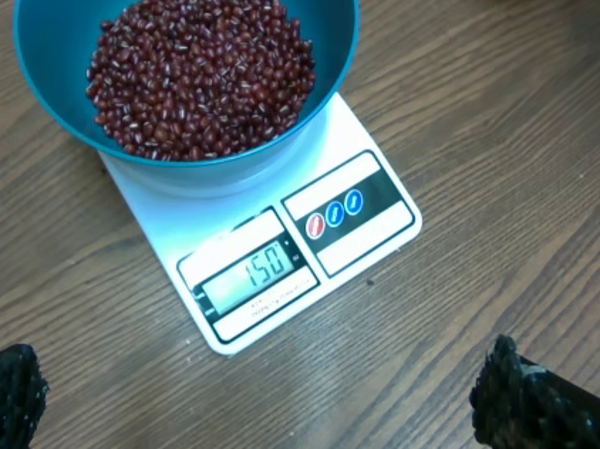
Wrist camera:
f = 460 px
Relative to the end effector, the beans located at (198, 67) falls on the left.
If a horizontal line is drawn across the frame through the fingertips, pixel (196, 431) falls below it.
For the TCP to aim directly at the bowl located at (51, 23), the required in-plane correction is 115 mm left and 54 mm up.
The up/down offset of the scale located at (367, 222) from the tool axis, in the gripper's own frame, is 61 mm down.
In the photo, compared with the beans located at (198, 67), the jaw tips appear lower.
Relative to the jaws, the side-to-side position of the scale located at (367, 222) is 61 mm right.
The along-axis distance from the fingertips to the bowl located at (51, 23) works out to 190 mm.
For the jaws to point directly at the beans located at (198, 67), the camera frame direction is up.
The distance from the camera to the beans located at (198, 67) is 270 mm.
